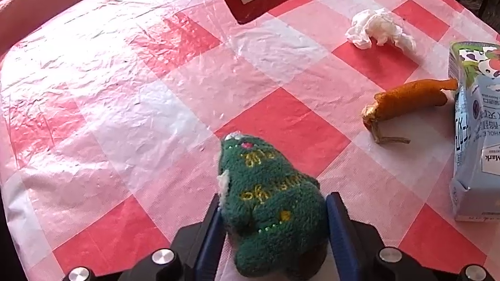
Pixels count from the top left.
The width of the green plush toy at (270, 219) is 0.04m.
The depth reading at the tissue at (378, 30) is 0.20m.
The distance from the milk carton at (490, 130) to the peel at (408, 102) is 0.05m.
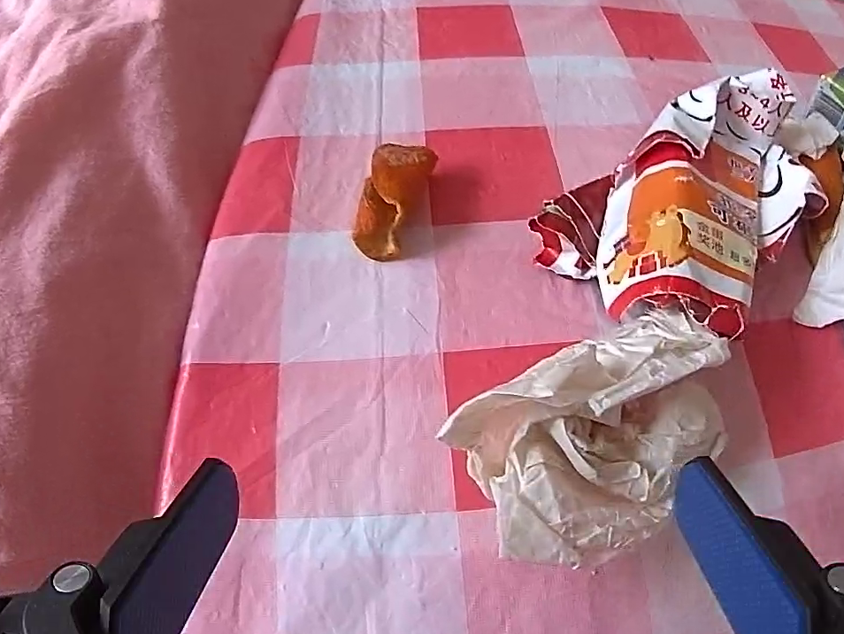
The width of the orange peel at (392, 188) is 0.02m.
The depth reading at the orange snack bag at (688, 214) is 0.17m.
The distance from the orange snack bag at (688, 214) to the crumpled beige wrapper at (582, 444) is 0.09m.
